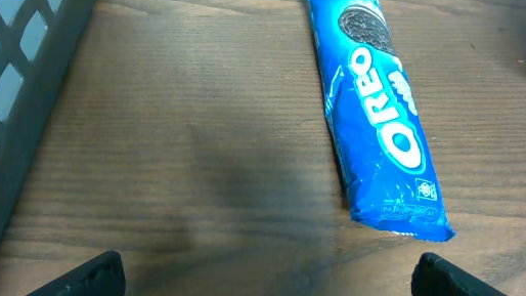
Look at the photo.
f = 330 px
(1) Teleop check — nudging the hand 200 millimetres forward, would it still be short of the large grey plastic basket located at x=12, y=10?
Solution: no
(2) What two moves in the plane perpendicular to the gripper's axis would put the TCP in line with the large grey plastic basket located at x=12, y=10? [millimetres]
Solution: 112 to the left; 65 up
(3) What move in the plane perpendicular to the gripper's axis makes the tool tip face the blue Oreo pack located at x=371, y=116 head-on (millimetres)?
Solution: 62 to the right; 7 up
